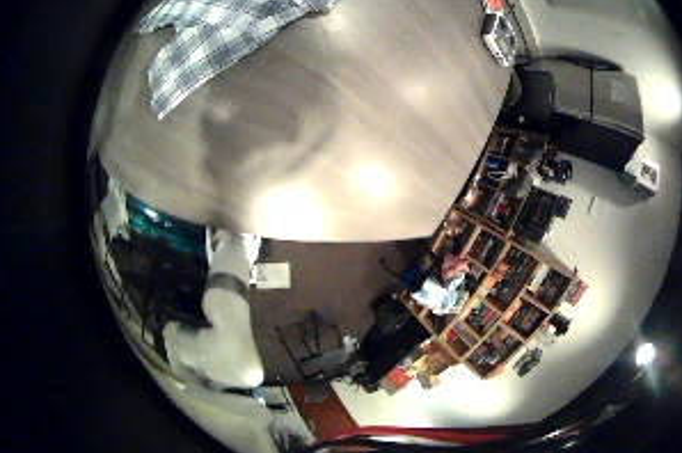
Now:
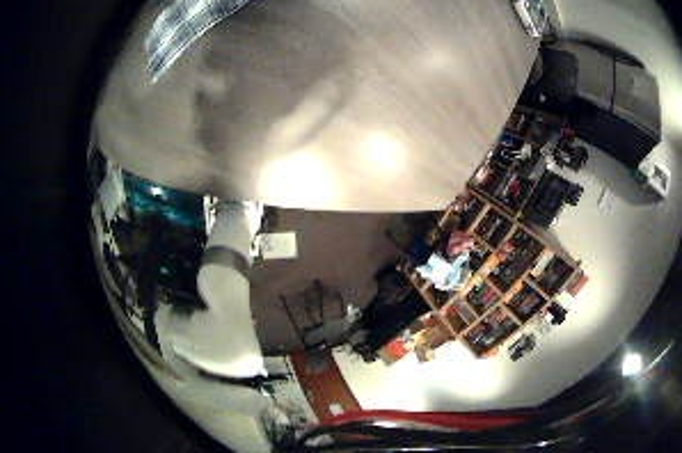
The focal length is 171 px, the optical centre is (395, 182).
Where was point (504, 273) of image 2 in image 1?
[502, 292]
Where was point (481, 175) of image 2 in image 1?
[470, 197]
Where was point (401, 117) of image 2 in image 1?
[380, 158]
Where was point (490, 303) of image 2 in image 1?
[491, 323]
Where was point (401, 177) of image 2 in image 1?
[384, 209]
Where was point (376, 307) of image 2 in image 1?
[374, 337]
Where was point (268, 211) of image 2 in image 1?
[264, 243]
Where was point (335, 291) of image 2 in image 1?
[331, 321]
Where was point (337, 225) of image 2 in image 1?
[330, 255]
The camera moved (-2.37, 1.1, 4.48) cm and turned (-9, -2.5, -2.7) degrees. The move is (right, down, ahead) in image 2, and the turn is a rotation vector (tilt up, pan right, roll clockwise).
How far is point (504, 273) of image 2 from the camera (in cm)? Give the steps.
In image 1: (502, 292)
Lens distortion: too large to triangulate
Depth by eye ≈ 158.6 cm
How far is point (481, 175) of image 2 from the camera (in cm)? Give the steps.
In image 1: (470, 197)
Lens distortion: small
With the camera's turn undone = (470, 197) rotated by (9, 2.5, 2.7) degrees = (479, 174)
Disparity in x = 479 - 481 = -2 px, too small to triangulate
Depth by eye ≈ 188.2 cm
